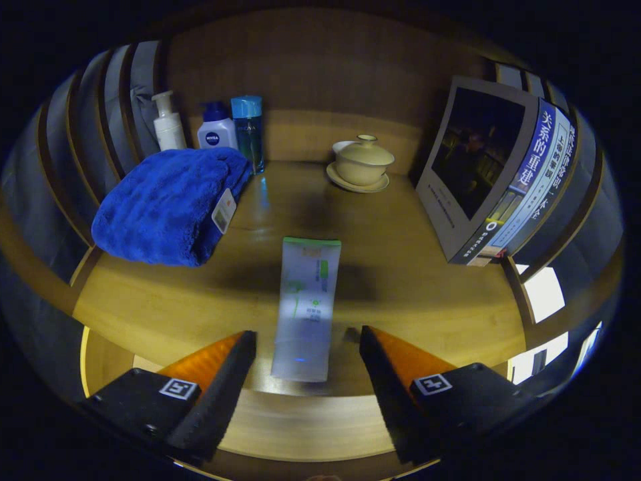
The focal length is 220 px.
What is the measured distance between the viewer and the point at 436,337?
0.15 m

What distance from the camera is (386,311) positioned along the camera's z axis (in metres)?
0.17

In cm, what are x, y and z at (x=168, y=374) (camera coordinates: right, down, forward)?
(-6.5, 6.8, 5.7)

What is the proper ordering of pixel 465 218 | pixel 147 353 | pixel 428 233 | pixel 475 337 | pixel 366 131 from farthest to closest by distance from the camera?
pixel 366 131, pixel 428 233, pixel 465 218, pixel 475 337, pixel 147 353

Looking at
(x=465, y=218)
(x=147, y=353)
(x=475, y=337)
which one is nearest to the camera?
(x=147, y=353)

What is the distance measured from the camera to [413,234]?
246 millimetres

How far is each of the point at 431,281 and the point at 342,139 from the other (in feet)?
0.99

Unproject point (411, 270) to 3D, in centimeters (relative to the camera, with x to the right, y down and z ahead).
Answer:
(9.3, 3.4, 20.4)

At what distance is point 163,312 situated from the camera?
0.470 ft

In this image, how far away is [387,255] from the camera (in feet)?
0.71

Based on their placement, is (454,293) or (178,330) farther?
(454,293)

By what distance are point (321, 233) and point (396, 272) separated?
0.301 feet

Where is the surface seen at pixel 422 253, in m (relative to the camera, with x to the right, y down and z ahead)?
(0.114, 0.016, 0.222)

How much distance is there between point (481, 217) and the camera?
162mm

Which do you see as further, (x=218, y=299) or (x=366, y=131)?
(x=366, y=131)

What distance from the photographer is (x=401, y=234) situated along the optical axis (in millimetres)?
243

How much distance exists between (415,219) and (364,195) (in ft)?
0.27

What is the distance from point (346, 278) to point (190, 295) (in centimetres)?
14.4

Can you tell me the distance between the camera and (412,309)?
17.0 cm

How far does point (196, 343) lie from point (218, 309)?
0.04 meters

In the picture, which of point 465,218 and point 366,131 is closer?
point 465,218

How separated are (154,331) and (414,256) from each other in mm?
272

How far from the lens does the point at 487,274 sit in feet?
0.66
